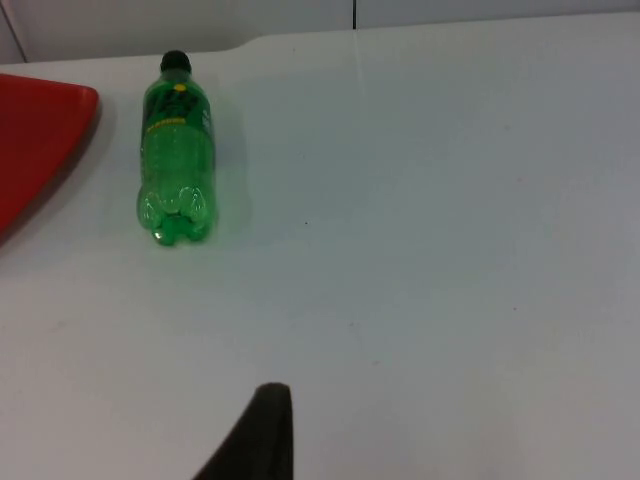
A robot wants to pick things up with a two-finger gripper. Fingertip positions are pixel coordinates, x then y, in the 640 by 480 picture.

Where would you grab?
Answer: [[136, 136], [223, 127]]

